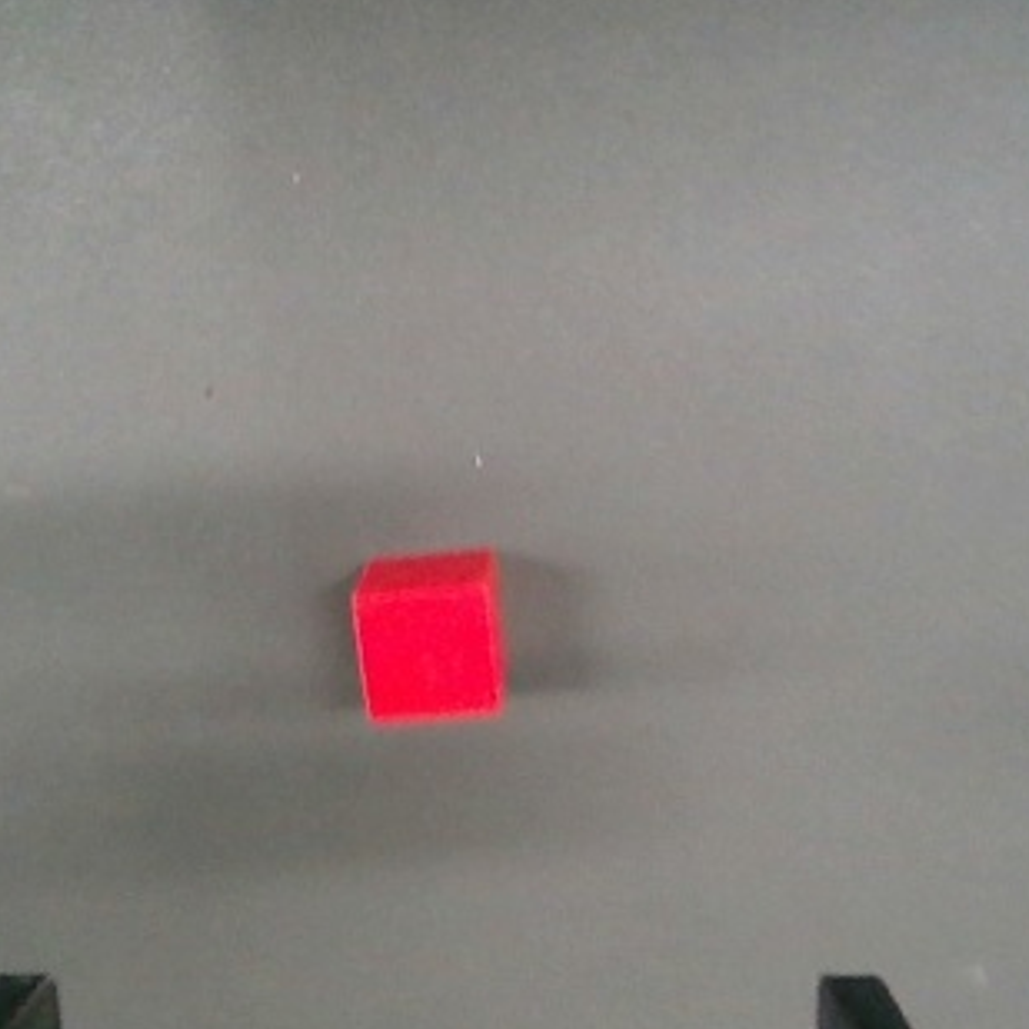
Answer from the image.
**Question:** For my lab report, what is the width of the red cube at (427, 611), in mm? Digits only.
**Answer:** 37

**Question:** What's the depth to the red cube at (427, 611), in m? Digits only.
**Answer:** 0.335

